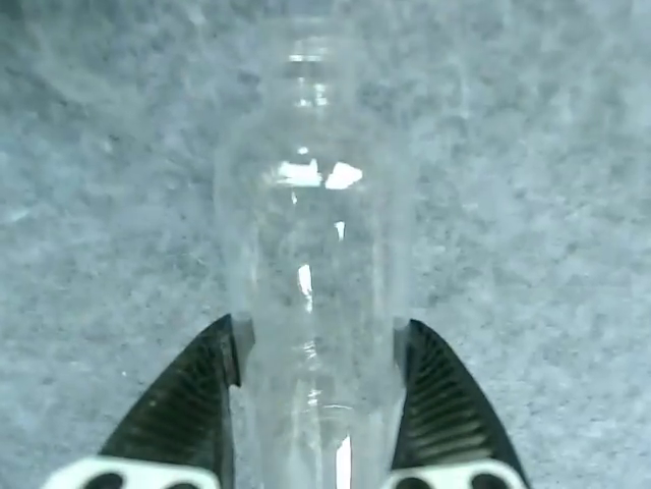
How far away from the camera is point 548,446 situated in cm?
15.4

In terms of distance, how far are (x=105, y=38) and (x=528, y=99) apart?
0.10 meters

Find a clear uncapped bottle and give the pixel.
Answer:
(315, 223)

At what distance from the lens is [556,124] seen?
113 mm

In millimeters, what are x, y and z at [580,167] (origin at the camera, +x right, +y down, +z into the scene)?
(62, -20, 117)

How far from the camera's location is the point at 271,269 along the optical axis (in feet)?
0.40

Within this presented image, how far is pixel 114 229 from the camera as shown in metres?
0.13

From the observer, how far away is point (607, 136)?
0.375 ft

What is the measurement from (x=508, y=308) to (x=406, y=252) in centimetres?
3.6

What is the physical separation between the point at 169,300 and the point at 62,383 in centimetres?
5.0

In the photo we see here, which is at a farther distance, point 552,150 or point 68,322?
point 68,322

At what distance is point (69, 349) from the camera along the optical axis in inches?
5.66

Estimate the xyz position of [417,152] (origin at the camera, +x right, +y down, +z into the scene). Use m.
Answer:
(0.020, -0.024, 0.117)

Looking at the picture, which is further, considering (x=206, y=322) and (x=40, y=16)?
(x=206, y=322)

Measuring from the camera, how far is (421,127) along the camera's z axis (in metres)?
0.11

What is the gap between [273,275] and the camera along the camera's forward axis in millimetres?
123

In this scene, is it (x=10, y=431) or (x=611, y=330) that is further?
(x=10, y=431)

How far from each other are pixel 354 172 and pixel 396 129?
1.5 cm
